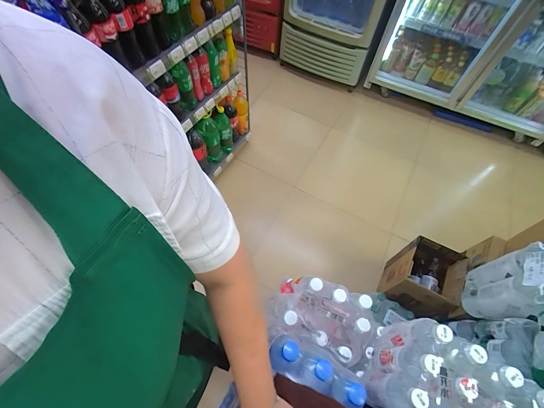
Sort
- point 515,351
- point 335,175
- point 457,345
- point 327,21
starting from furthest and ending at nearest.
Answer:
point 327,21 → point 335,175 → point 515,351 → point 457,345

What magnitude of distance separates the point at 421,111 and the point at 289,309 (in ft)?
6.885

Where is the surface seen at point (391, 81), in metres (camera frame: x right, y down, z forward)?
(0.907, -0.925, 2.072)

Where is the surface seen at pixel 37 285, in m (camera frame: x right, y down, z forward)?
(-0.126, 0.044, 0.147)

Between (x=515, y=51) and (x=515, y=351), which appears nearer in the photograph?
(x=515, y=351)

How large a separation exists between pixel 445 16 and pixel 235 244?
216.4 centimetres

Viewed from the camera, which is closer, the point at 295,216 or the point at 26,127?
the point at 26,127

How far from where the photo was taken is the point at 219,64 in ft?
4.263

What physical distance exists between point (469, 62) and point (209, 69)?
1759mm

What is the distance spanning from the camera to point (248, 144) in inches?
74.71

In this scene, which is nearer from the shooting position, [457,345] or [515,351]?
[457,345]

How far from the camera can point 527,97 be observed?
1859 millimetres

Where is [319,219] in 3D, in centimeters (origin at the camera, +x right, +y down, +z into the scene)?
(30.2, 10.2, 176.2)

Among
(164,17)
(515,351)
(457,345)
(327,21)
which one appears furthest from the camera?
(327,21)

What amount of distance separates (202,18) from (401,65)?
157.1cm

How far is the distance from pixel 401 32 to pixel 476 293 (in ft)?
5.893

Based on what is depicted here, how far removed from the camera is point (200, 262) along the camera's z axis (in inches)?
11.15

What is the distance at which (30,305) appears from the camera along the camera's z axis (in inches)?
5.74

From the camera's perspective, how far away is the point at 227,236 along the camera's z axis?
302mm

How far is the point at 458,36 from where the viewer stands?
5.825ft

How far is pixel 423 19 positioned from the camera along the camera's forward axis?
1848 mm

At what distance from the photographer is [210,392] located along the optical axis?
1131 millimetres

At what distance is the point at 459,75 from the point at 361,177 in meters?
1.127
